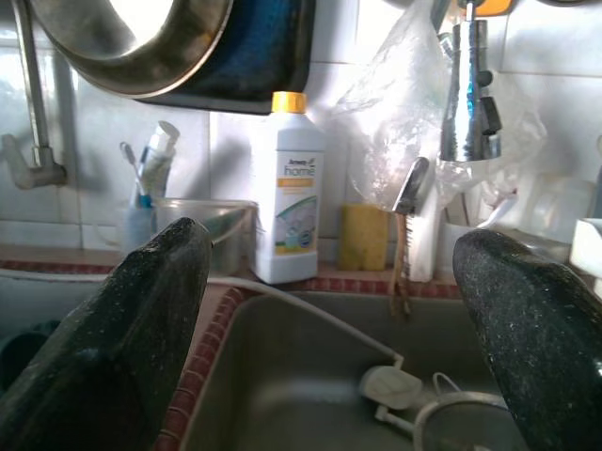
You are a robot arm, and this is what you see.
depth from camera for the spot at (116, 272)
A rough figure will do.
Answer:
I'd say 7cm.
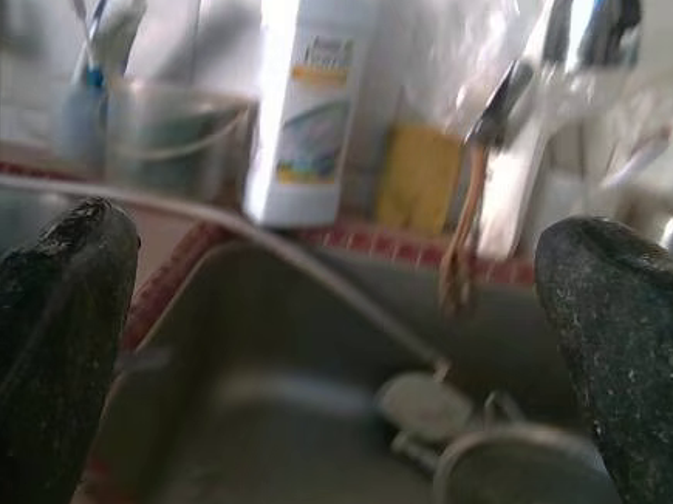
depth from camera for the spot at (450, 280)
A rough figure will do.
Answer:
I'd say 52cm.
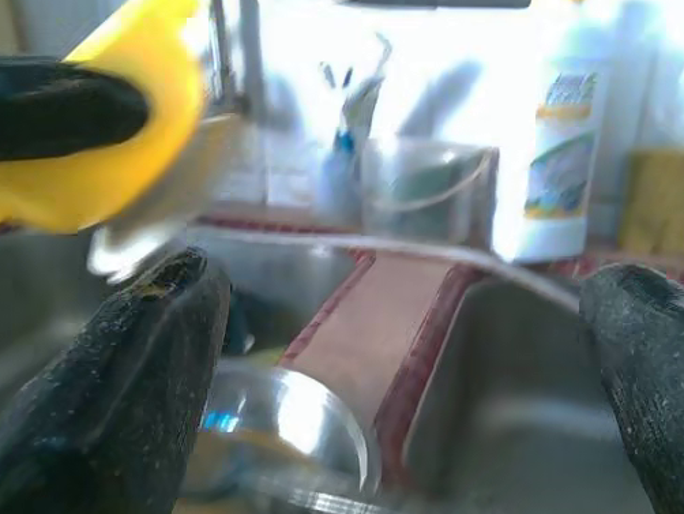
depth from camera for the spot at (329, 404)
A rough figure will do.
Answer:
I'd say 24cm.
